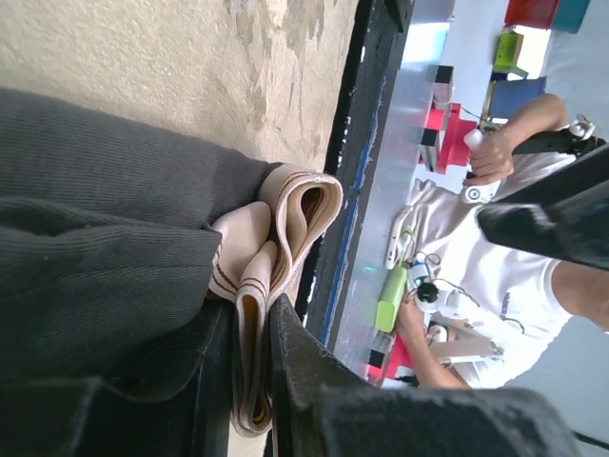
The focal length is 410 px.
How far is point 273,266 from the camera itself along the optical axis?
5.14 inches

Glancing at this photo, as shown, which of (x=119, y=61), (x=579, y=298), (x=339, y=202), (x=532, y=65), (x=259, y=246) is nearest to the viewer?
(x=119, y=61)

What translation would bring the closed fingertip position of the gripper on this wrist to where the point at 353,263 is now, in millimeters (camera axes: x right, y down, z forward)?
(63, 7, 236)

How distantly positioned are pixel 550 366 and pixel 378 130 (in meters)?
2.511

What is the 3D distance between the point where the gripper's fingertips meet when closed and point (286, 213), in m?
0.036

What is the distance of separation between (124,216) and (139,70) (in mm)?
35

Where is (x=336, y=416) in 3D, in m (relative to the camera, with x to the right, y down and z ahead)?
(0.002, 0.015, 0.032)

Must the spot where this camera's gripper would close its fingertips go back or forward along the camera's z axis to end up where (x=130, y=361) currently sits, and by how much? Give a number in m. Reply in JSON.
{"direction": "back", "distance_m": 0.060}

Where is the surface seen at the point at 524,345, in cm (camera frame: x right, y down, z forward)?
(54.9, 29.2, 106.5)

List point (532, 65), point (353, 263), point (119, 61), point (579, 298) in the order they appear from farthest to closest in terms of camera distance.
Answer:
point (532, 65) > point (579, 298) > point (353, 263) > point (119, 61)

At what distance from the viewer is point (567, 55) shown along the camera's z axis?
236.1 cm

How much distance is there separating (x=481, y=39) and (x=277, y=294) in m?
2.356

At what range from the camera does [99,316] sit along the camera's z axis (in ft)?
0.250

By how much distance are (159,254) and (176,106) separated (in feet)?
0.144

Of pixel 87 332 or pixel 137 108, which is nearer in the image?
pixel 87 332

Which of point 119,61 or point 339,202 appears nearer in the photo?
point 119,61

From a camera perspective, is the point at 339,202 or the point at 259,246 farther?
the point at 339,202

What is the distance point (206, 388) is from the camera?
77mm

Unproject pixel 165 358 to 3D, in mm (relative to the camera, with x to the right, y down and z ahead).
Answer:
(-29, 27, 82)

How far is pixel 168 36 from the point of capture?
100 millimetres

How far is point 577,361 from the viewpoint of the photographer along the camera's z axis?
2.312 meters

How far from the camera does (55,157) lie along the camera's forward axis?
0.231 ft

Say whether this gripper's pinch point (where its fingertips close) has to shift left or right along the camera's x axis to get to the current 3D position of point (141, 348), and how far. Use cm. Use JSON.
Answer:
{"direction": "left", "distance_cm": 1.8}

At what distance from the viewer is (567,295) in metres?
1.017

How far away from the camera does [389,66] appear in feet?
1.110

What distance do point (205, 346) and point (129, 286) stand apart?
22 mm

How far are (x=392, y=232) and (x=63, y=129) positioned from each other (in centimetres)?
57.9
